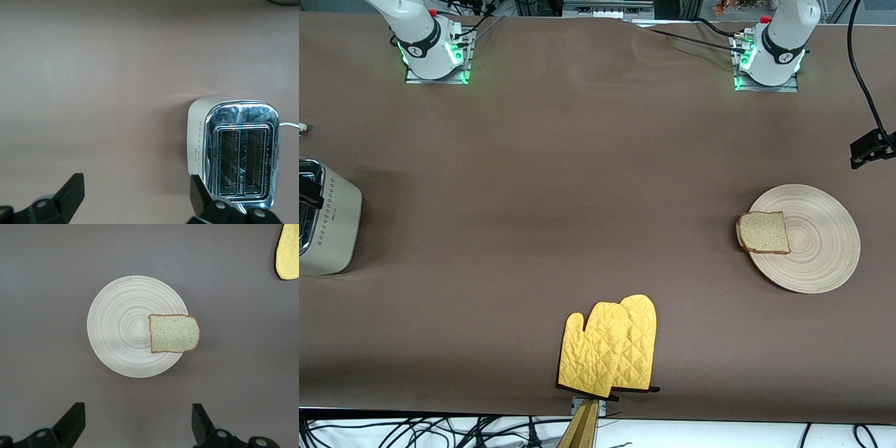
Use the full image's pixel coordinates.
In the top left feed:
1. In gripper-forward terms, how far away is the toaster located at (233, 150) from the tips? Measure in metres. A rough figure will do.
0.21m
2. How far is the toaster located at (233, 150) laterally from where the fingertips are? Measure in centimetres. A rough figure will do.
18cm right
